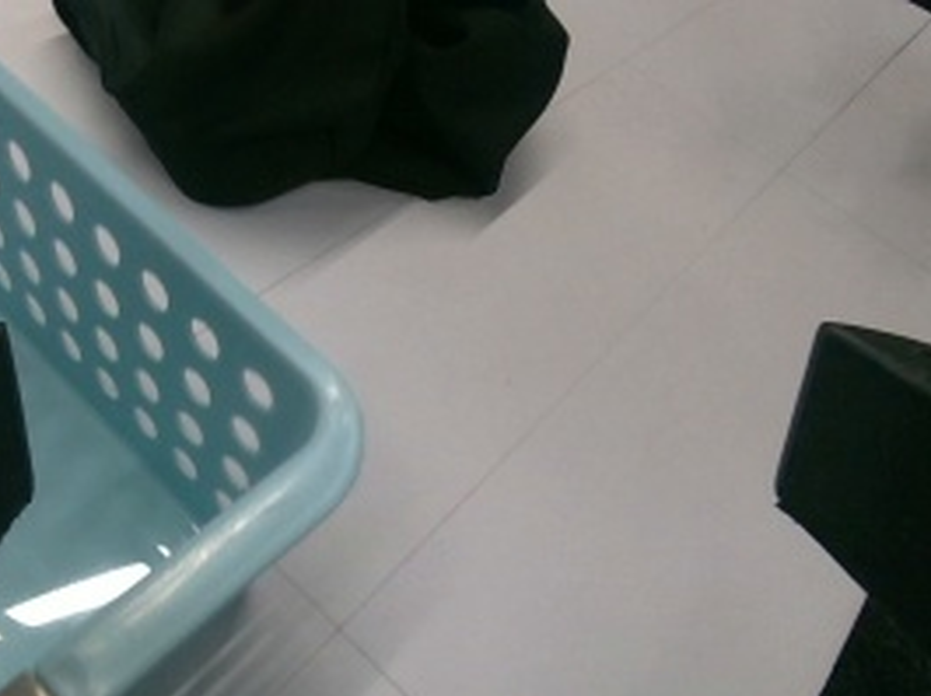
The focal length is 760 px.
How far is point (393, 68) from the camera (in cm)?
23.4
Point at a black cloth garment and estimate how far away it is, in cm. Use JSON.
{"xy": [281, 96], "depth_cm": 23.4}
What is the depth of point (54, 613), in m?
0.179
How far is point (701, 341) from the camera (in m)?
0.279
